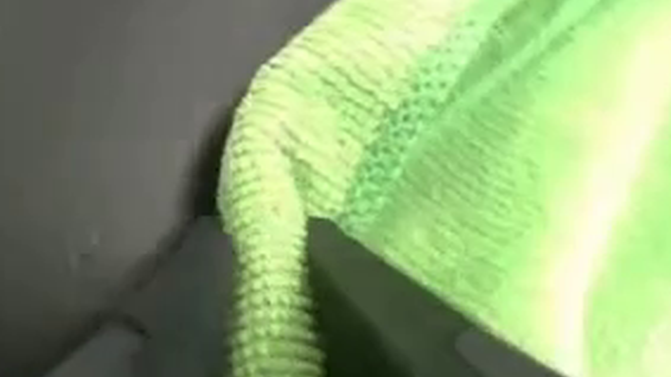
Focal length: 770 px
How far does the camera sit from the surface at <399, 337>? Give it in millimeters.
Looks like 74 millimeters.
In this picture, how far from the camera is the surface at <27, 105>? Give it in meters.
0.105 meters, roughly.
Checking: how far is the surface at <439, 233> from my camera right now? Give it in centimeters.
I'd estimate 11.6 centimeters.
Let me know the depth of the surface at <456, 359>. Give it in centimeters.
Around 7.1 centimeters.
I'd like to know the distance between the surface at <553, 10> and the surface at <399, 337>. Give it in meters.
That's roughly 0.081 meters.
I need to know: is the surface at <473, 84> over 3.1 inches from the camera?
yes
